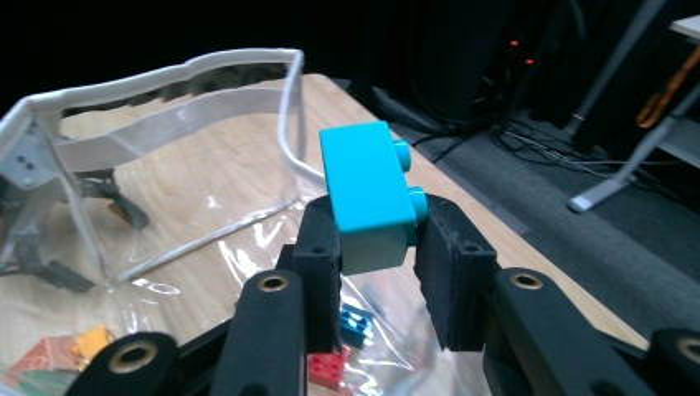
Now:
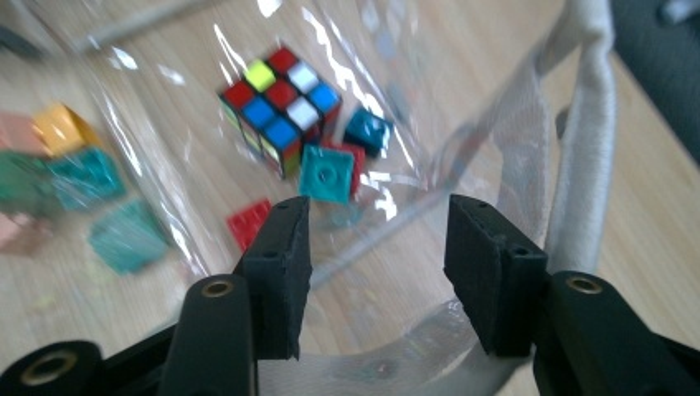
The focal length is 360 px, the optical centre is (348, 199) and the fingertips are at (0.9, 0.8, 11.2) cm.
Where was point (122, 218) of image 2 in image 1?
out of view
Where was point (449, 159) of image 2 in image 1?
[421, 335]
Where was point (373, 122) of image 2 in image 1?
[356, 316]
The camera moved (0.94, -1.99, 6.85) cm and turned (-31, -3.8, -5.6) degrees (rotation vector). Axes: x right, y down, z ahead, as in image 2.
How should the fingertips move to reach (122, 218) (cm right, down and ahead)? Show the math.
In image 1: out of view, so can't triangulate
Depth ≈ 22.5 cm
Right of the camera ≈ -14.3 cm
Down from the camera ≈ 1.2 cm
From the fingertips = (right, down, depth) − fingertips = (-14.3, 1.2, 22.5) − (0.9, 0.8, 11.2) = (-15.2, 0.4, 11.3) cm
If I closed now, would that point be between the fingertips? no
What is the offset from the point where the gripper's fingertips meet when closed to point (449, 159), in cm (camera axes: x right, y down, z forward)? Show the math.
In image 1: (421, 335)
Lens distortion: small, but there's too little parallax to triangulate reliably
Depth ≈ 27.5 cm
Right of the camera = (x − centre x) × depth / focal length = (449 − 348) × 27.5 / 360 = 7.7 cm
Down from the camera = (y − centre y) × depth / focal length = (159 − 199) × 27.5 / 360 = -3.1 cm
From the fingertips = (right, down, depth) − fingertips = (7.7, -3.1, 27.5) − (0.9, 0.8, 11.2) = (6.8, -3.9, 16.3) cm
If I closed now, would that point be between the fingertips? no
